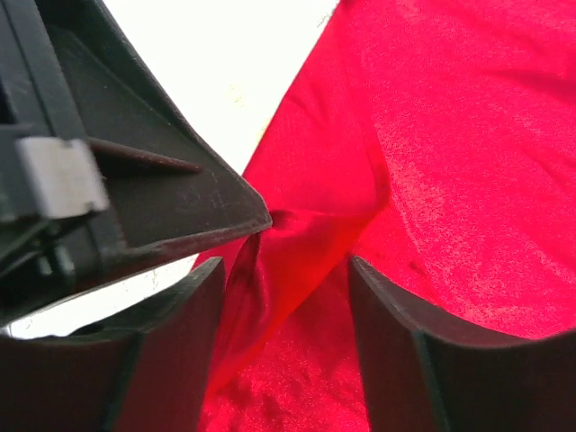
The gap from the gripper tips to the cloth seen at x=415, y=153 is around 11.1 cm.
